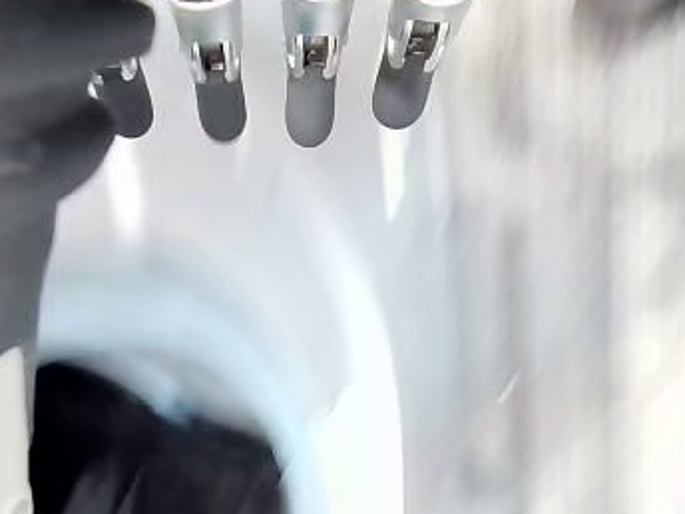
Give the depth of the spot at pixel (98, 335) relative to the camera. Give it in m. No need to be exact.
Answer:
0.20 m
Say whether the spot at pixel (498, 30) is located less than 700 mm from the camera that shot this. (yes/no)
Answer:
yes
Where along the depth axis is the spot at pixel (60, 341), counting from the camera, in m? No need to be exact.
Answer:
0.19 m
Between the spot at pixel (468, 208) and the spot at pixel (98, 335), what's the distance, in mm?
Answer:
359 mm
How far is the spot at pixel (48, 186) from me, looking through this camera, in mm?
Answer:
53 mm
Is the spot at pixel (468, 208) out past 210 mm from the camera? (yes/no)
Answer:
yes
